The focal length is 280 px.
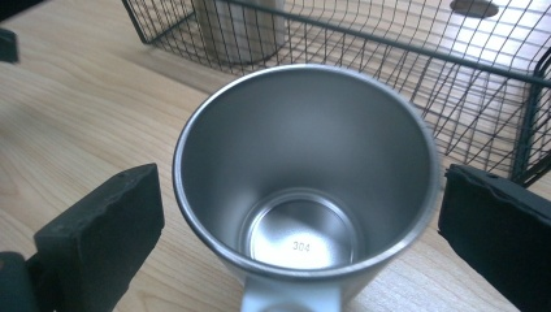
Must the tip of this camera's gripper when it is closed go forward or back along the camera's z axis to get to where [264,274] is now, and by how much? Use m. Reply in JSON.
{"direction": "back", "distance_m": 0.043}

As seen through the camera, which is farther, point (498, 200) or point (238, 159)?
point (238, 159)

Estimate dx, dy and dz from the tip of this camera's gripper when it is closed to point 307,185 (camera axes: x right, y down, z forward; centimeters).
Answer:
(0.9, 1.0, 4.4)

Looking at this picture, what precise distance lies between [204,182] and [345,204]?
7.6 centimetres

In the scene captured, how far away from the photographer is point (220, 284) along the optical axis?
0.17 m

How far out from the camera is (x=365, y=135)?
122 millimetres

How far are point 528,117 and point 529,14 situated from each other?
17.6 cm

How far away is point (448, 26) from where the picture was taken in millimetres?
304

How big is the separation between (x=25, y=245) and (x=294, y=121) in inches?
7.95

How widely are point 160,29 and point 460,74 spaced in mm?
336

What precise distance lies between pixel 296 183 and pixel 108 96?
0.746 ft

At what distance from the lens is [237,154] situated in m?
0.13

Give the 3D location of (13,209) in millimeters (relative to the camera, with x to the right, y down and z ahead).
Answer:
(-193, 40, 208)

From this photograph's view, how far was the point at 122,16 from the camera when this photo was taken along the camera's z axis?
382mm

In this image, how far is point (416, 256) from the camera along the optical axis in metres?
0.17

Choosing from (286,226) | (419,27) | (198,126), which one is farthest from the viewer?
(419,27)

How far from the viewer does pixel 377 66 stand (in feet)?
0.89

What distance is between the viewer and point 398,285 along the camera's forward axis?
15.9 cm

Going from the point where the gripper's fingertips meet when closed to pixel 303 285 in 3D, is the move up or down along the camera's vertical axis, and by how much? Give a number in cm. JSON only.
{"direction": "down", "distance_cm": 2.6}

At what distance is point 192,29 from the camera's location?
0.34 meters

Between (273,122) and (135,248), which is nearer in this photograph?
(135,248)

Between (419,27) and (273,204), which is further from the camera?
(419,27)

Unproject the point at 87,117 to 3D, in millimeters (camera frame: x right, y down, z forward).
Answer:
(-175, -36, 263)

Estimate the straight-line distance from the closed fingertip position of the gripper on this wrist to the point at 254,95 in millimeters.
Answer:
34

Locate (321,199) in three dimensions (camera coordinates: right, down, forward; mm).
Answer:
(26, 24, 157)

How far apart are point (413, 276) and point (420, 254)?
14 millimetres

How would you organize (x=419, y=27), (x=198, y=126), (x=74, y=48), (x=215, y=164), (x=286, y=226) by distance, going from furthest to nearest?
(x=74, y=48), (x=419, y=27), (x=286, y=226), (x=215, y=164), (x=198, y=126)
